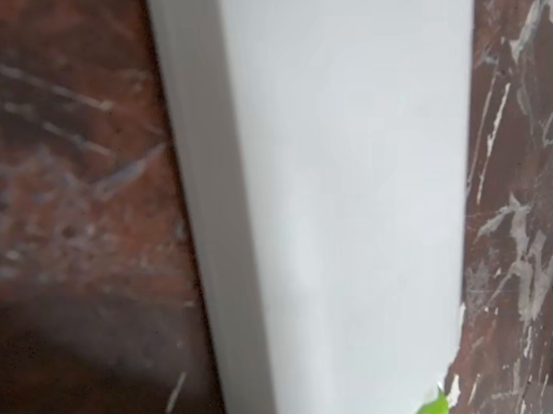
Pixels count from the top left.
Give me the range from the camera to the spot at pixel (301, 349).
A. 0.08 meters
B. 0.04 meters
A
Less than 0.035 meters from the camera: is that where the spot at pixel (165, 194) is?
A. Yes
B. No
B
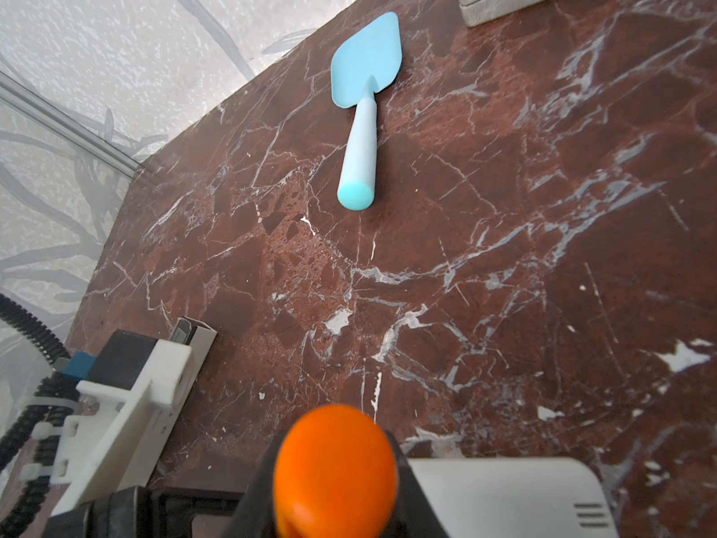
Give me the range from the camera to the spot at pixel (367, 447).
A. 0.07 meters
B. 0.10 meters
A
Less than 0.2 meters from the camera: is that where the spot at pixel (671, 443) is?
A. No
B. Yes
B
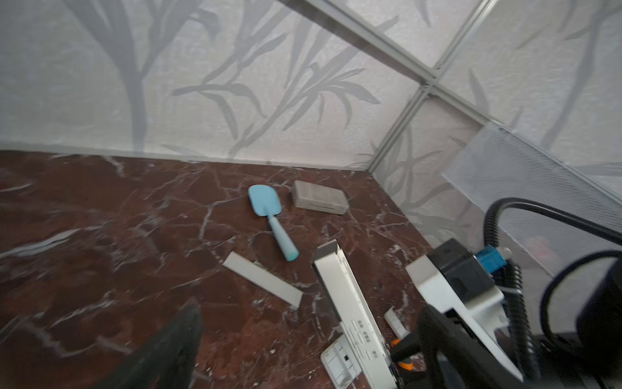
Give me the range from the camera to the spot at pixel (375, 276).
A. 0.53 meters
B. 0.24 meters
A
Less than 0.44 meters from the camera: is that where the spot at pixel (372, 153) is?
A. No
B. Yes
A
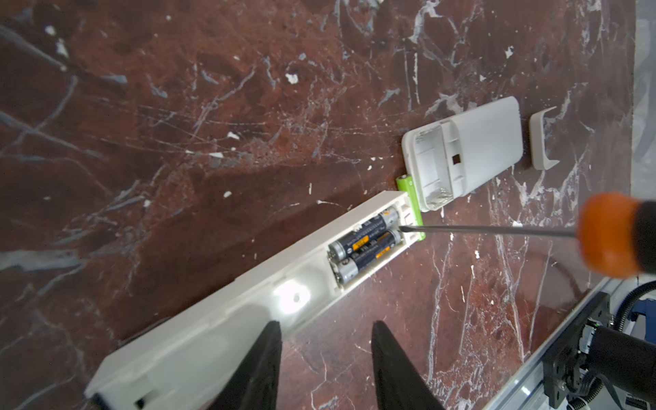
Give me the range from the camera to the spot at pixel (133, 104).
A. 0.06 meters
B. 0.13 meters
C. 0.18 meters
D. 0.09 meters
D
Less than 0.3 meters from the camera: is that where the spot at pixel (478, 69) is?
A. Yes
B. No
A
